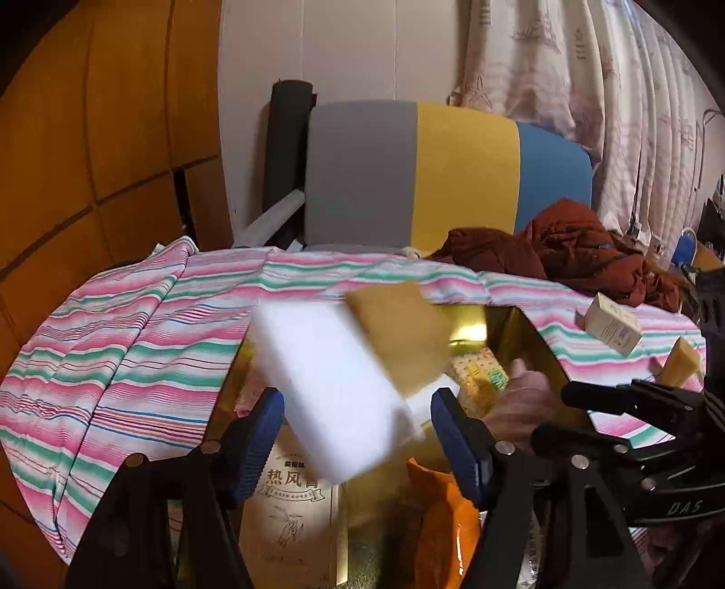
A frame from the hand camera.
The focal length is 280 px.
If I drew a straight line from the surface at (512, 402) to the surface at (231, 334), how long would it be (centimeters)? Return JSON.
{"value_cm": 28.1}
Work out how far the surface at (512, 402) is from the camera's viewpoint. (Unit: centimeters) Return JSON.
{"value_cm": 14.9}
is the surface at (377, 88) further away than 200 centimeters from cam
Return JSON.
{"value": false}
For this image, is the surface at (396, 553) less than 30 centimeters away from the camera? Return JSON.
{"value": true}
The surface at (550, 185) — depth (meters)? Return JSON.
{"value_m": 0.744}
